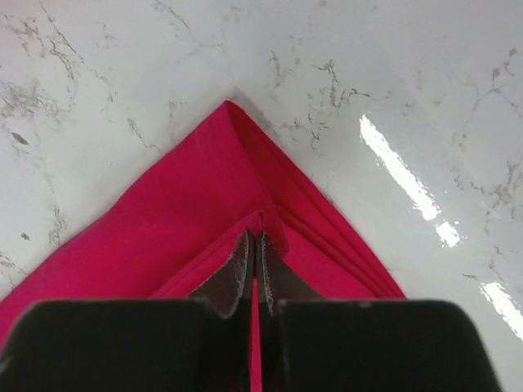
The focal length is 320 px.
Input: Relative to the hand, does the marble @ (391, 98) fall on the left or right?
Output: Right.
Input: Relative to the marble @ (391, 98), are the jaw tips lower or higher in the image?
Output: Lower.
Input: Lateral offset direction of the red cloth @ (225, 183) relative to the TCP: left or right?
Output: Left.
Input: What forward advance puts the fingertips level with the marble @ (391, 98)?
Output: 66 millimetres.
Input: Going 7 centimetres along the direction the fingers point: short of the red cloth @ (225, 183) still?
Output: No.
